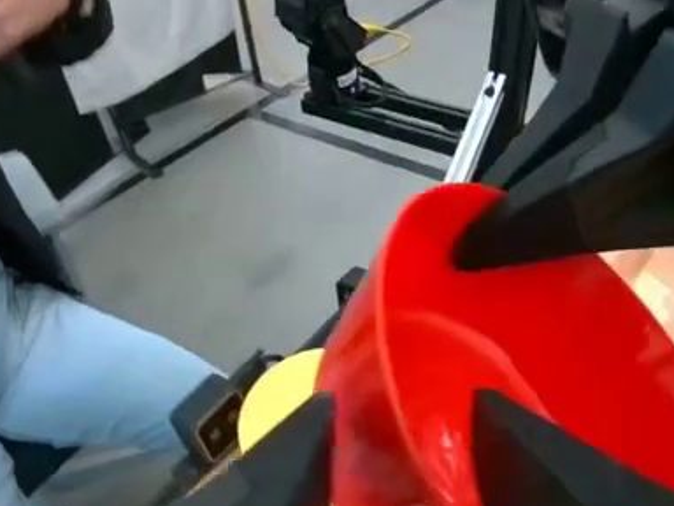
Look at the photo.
Taken left-right from the claw, the bowl @ (550, 401) is located 5.6 cm right.
The along-axis distance from the fingertips to the bowl @ (550, 401) works out to 6.7 cm.
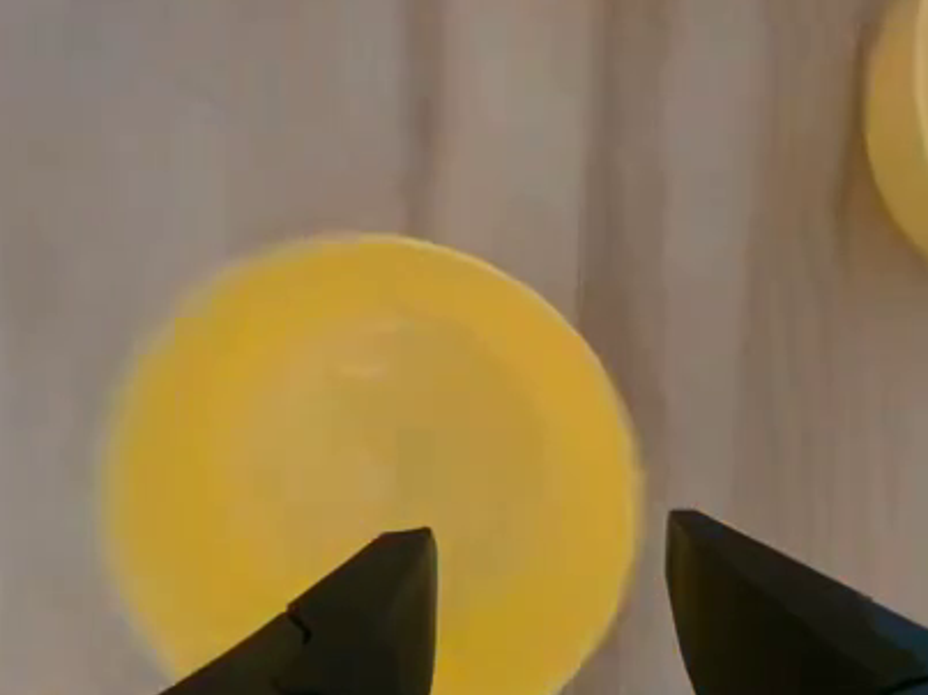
Taken left-right from the claw, the yellow mini bowl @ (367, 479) is located 4.0 cm left.
The along-axis distance from the fingertips to the yellow mini bowl works out to 8.9 cm.
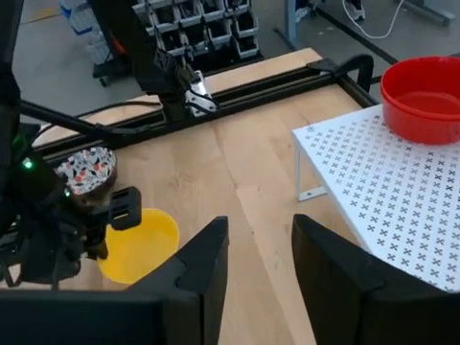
Taken left-right from the claw, the rack @ (418, 211) is located 17.5 cm right.
The along-axis distance from the fingertips to the rack @ (418, 211) works out to 17.3 cm.
